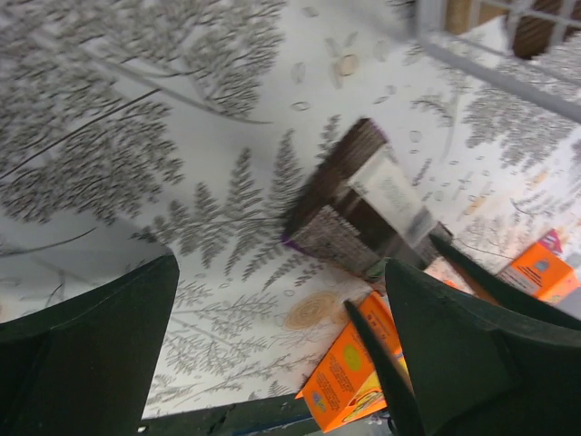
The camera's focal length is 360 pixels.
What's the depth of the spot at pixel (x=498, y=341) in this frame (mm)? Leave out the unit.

70

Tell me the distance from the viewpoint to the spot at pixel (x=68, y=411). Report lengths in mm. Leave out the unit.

77

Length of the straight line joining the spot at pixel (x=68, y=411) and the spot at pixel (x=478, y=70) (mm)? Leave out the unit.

143

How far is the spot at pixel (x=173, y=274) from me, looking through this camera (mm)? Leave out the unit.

146

